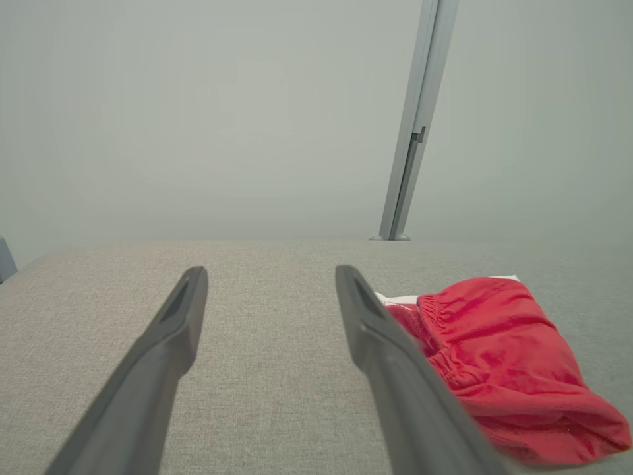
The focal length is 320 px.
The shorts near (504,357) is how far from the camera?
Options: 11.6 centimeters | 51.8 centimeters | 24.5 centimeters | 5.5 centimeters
24.5 centimeters

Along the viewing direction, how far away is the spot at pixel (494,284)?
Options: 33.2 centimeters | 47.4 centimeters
33.2 centimeters

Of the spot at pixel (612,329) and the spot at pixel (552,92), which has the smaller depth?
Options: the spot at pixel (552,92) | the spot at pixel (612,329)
the spot at pixel (612,329)

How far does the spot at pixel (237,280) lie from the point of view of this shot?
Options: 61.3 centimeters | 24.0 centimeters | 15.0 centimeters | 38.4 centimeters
38.4 centimeters

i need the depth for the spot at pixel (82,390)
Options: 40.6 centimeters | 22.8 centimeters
22.8 centimeters

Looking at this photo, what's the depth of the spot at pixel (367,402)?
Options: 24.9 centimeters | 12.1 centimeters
24.9 centimeters

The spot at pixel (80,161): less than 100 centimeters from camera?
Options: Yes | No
Yes

